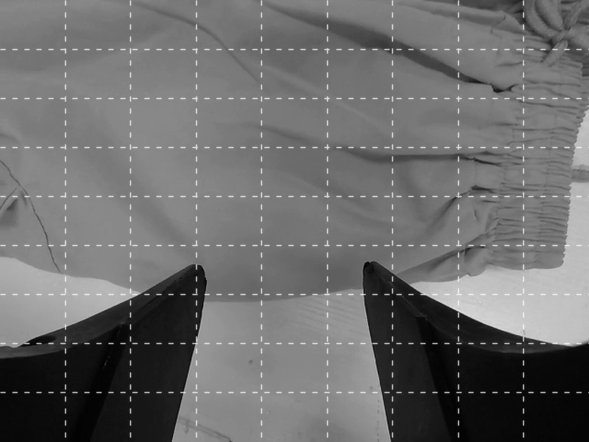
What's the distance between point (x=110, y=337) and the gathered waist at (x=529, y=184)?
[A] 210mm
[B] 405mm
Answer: A
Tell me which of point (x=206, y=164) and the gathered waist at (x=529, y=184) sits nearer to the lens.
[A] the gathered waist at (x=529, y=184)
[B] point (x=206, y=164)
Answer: A
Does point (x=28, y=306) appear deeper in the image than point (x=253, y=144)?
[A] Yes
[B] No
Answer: A
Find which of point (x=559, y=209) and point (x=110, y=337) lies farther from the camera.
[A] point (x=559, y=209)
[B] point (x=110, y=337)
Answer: A
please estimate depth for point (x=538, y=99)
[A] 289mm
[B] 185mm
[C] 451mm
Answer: B
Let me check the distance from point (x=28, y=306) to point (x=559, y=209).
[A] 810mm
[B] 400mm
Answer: B
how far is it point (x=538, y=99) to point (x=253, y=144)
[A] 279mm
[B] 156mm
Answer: B
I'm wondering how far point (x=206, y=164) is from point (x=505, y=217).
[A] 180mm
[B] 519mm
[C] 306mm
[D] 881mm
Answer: A
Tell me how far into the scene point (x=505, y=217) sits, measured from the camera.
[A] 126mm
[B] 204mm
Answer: B
